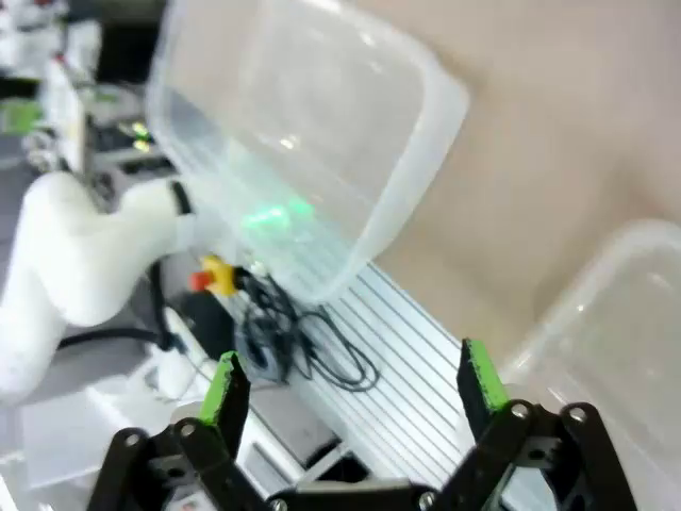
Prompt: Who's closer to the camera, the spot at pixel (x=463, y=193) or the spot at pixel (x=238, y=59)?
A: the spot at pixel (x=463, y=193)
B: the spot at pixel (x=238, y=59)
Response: A

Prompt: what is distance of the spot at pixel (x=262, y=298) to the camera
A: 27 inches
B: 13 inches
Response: A

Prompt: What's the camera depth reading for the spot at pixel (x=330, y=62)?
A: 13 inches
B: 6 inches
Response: A

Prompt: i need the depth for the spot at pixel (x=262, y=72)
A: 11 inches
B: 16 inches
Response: B

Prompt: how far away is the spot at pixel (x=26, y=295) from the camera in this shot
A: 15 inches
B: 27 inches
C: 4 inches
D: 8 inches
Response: A

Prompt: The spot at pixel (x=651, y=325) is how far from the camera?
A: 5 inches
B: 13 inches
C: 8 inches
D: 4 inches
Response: C

